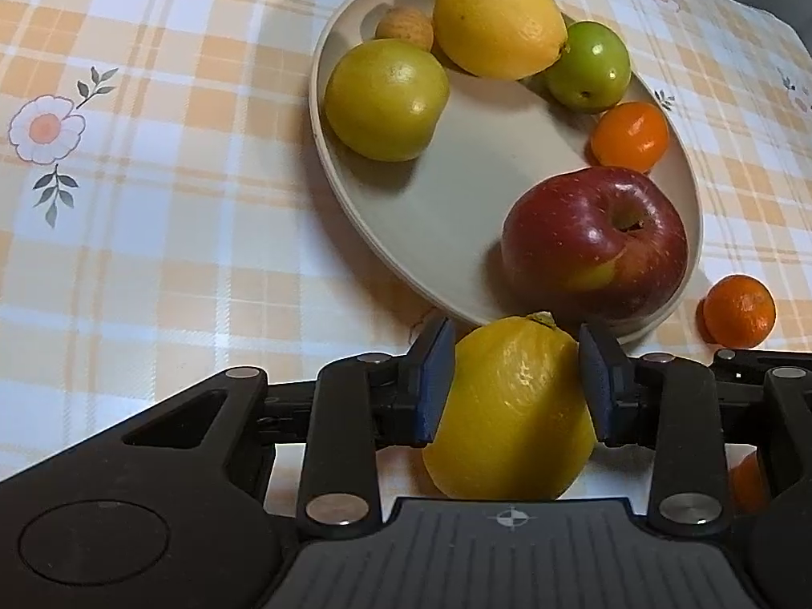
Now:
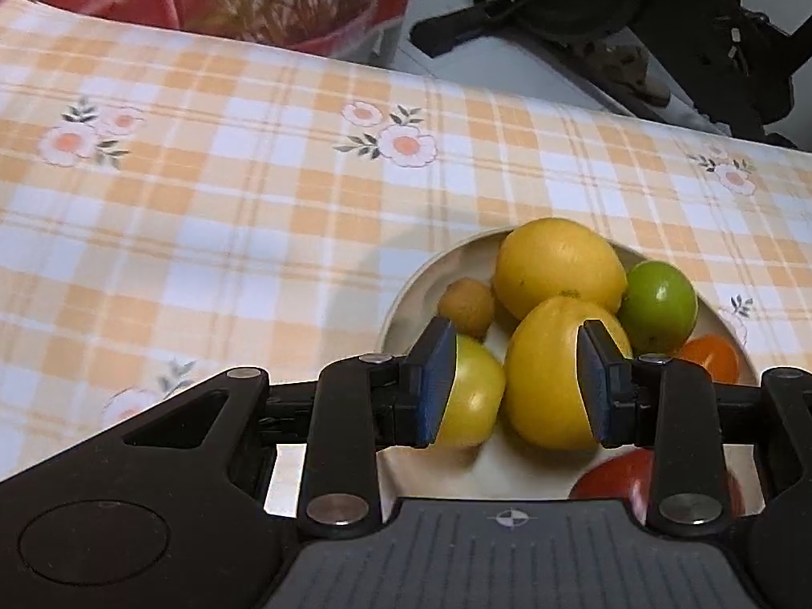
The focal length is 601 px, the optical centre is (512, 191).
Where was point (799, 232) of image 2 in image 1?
[719, 56]
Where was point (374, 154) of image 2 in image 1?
out of view
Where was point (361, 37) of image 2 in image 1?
out of view
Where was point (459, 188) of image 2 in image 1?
out of view
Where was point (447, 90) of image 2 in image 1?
out of view
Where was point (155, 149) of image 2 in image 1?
out of view
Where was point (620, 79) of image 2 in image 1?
out of view
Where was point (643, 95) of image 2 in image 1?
out of view
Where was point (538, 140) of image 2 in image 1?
out of view
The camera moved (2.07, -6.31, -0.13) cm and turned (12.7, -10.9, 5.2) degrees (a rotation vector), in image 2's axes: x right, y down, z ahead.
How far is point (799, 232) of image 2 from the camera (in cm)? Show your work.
Match in image 1: (719, 56)
Lens distortion: too large to triangulate
Depth by eye ≈ 44.6 cm
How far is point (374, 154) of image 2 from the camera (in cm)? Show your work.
Match in image 1: out of view, so can't triangulate
Depth by eye ≈ 35.6 cm
